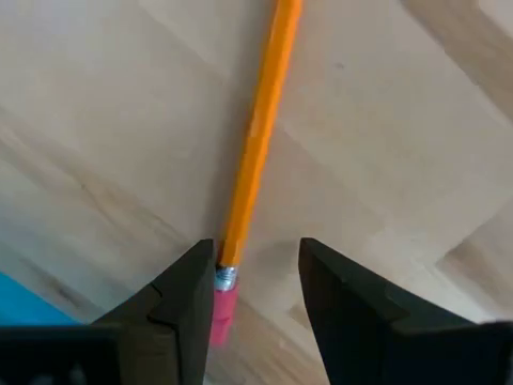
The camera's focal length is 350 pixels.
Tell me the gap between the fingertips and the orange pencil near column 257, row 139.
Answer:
Approx. 3.6 cm
